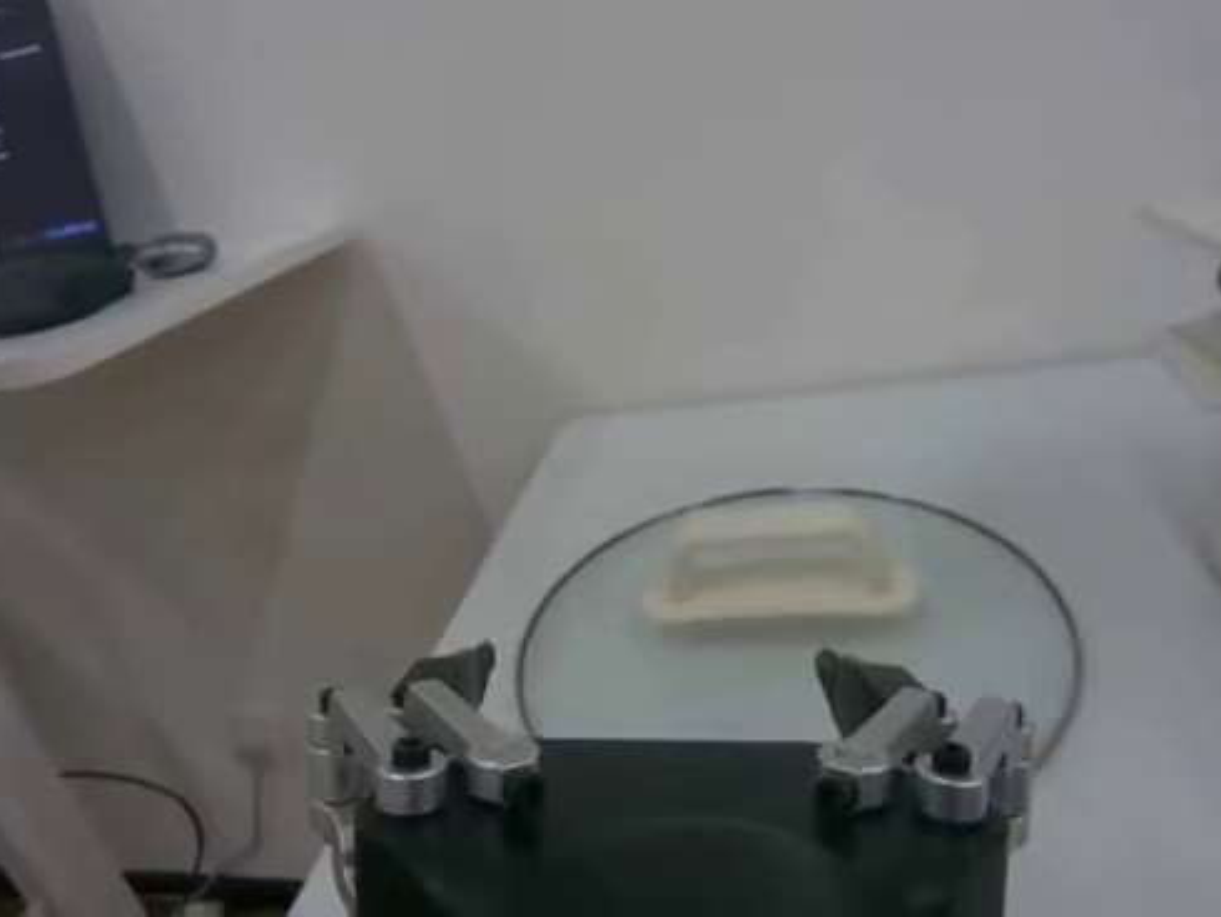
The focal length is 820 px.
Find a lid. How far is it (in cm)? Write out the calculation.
Pixel: (626, 676)
Opposite edges: (541, 607), (1074, 627)
Apparent size = √((1074 − 541)² + (627 − 607)²) = 533 px
Real size ≈ 28.6 cm
Distance = focal length × real size ÷ apparent size = 820 × 28.6 ÷ 533 = 44.0 cm
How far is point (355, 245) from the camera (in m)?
0.742
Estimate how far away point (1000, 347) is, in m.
0.670
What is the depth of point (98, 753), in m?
1.190
